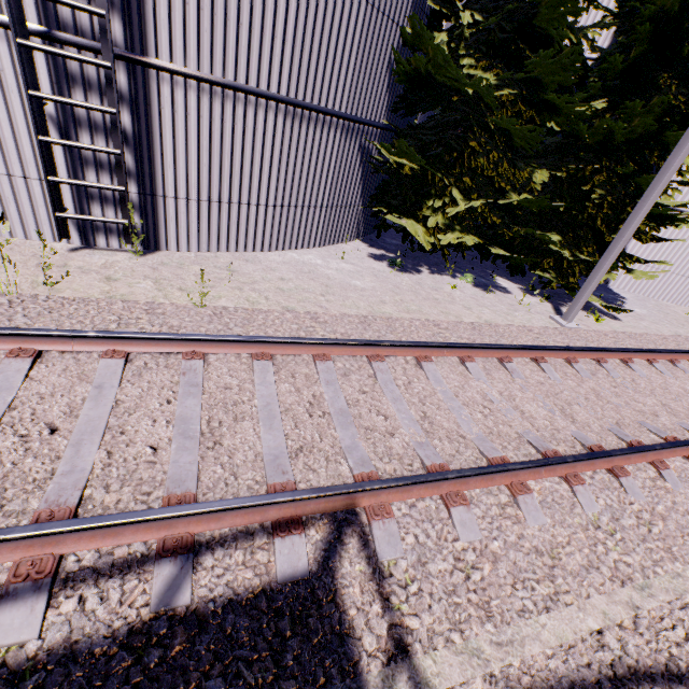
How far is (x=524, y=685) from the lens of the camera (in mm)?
2279

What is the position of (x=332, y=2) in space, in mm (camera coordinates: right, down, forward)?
(-206, -5674, 5719)

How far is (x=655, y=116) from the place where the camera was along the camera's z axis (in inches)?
289

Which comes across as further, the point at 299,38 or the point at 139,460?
the point at 299,38

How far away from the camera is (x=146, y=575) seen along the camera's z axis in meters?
2.22

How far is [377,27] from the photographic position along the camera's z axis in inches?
259

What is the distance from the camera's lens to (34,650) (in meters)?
1.87

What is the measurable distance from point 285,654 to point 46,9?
23.8ft

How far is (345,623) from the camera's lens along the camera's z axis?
232 centimetres

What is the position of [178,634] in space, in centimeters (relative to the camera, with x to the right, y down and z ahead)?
(-99, 173, 206)

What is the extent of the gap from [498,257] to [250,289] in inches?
295

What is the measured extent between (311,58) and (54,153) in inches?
172

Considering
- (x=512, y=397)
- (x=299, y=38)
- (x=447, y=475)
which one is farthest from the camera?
(x=299, y=38)

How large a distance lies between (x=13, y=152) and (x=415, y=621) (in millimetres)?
7494

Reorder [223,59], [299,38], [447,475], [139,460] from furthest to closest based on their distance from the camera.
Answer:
[299,38]
[223,59]
[447,475]
[139,460]

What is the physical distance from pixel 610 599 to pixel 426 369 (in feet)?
9.39

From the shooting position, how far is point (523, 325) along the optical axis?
7430 mm

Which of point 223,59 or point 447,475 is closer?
point 447,475

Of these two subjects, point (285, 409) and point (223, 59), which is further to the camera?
point (223, 59)

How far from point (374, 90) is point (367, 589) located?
8.70m

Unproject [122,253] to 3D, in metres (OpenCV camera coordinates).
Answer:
(-3.85, -1.58, 5.97)

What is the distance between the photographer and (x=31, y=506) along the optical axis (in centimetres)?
237

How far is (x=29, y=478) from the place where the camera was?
8.29ft
